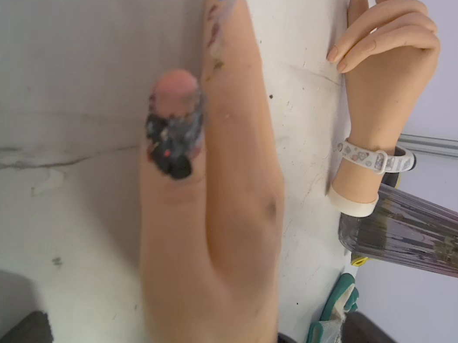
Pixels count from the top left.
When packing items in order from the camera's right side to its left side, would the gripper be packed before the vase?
No.
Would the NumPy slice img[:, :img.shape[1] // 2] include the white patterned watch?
No.
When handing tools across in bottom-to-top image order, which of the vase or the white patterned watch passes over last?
The white patterned watch.
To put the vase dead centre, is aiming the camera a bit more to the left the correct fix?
No.
